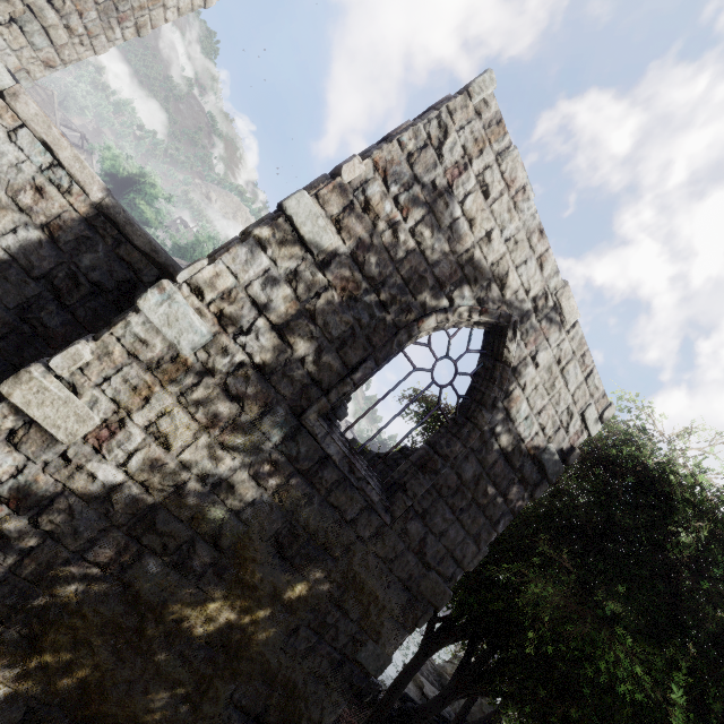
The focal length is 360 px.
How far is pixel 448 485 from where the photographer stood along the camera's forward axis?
17.9 ft

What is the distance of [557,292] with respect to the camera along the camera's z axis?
572 cm

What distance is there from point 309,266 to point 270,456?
88.0 inches

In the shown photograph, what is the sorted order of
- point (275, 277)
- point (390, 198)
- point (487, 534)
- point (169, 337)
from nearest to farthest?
point (169, 337) < point (275, 277) < point (390, 198) < point (487, 534)

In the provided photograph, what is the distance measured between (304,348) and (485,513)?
13.4 ft

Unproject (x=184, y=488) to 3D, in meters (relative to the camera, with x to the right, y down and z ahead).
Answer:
(-1.90, 1.36, 3.89)

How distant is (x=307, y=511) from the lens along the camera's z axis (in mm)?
4539

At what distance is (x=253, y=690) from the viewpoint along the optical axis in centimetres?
462

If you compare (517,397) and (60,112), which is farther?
(60,112)

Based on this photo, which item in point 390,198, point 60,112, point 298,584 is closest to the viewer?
point 390,198

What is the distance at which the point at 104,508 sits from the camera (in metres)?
3.61

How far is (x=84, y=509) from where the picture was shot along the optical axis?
11.6 feet

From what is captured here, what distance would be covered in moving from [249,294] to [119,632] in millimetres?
3847

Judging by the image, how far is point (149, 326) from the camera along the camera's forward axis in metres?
3.52

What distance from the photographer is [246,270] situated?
3.80m

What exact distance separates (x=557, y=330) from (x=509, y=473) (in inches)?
96.6

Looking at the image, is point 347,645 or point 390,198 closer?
point 390,198

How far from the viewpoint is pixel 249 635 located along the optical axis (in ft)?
14.7

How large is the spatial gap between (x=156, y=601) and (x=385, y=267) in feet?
15.0

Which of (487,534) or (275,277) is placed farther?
(487,534)

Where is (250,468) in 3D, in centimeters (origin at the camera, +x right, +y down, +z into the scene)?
(-128, 123, 416)

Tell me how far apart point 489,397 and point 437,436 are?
98 centimetres

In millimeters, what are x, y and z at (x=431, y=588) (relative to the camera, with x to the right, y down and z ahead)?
(1071, 3490, 5570)
